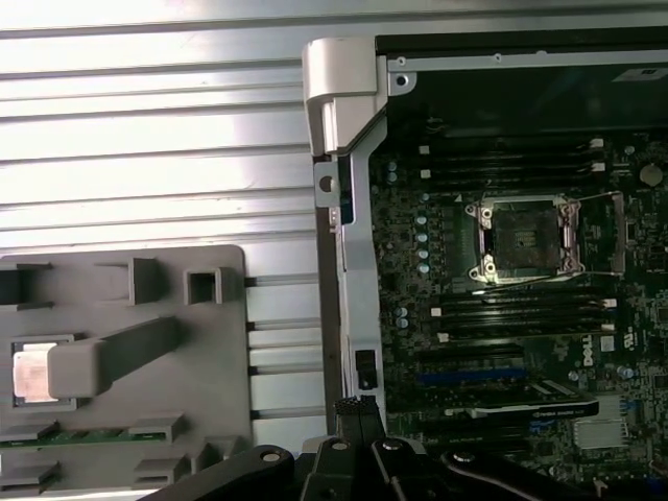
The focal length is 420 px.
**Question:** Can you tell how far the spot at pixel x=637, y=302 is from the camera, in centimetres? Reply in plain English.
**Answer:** The spot at pixel x=637, y=302 appears at a camera distance of 35.9 cm.

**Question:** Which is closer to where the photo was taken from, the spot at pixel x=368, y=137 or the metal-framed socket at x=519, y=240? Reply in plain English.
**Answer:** Comparing the spot at pixel x=368, y=137 with the metal-framed socket at x=519, y=240, the nearer to the camera is the spot at pixel x=368, y=137.

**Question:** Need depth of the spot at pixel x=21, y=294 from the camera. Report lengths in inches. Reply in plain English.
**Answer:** Looking through the camera, the spot at pixel x=21, y=294 is about 14.4 in away.

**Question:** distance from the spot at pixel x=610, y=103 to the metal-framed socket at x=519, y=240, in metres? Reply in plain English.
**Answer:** The distance of the spot at pixel x=610, y=103 from the metal-framed socket at x=519, y=240 is about 0.121 m.

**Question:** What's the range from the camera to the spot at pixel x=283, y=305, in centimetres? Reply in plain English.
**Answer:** Along the camera's viewing axis, the spot at pixel x=283, y=305 is 37.5 cm out.

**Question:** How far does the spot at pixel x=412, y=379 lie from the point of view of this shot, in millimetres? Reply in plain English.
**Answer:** The distance from the camera to the spot at pixel x=412, y=379 is 352 mm.

